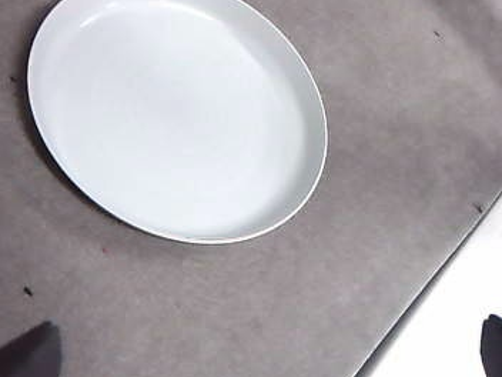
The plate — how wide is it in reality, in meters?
Maybe 0.188 m.
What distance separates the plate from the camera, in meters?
The camera is 0.404 m from the plate.
